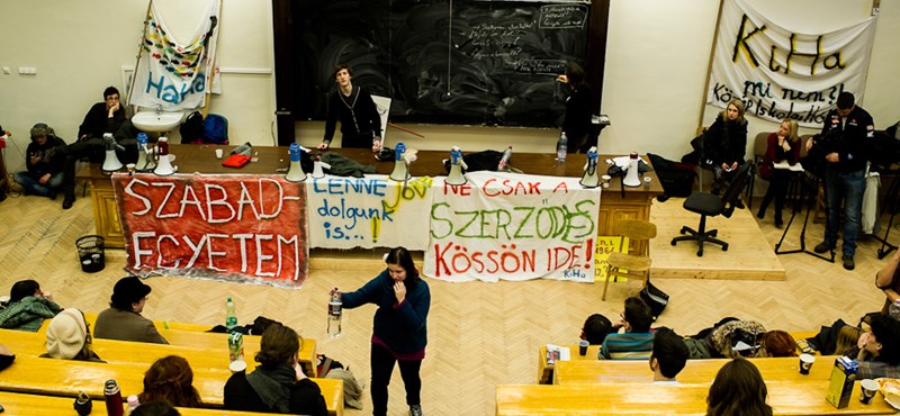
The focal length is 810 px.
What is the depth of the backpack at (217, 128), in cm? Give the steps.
Edges: (215, 114), (215, 144)
Physical span ≈ 33.8 cm
Span in the image = 144 − 114 = 30 px
Depth = focal length × physical span ÷ span in the image = 810 × 33.8 ÷ 30 = 912.6 cm
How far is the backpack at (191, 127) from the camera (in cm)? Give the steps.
Edges: (193, 111), (192, 143)
Physical span ≈ 35.8 cm
Span in the image = √((193 − 192)² + (143 − 111)²) = 32 px
Depth = focal length × physical span ÷ span in the image = 810 × 35.8 ÷ 32 = 906.2 cm
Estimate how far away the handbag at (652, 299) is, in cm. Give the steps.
Edges: (640, 290), (665, 309)
Physical span ≈ 27.0 cm
Span in the image = √((665 − 640)² + (309 − 290)²) = 31 px
Depth = focal length × physical span ÷ span in the image = 810 × 27.0 ÷ 31 = 705.5 cm
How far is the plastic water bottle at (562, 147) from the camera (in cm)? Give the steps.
Edges: (563, 131), (560, 163)
Physical span ≈ 29.9 cm
Span in the image = √((563 − 560)² + (163 − 131)²) = 32 px
Depth = focal length × physical span ÷ span in the image = 810 × 29.9 ÷ 32 = 756.8 cm
